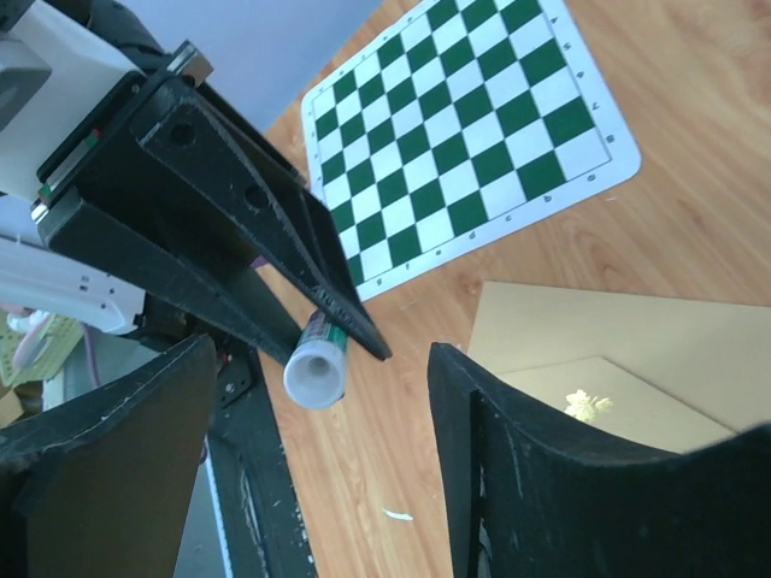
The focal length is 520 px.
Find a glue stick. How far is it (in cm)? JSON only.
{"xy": [315, 367], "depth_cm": 16.4}
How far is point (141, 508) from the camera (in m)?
0.095
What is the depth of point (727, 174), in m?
0.365
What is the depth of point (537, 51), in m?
0.494
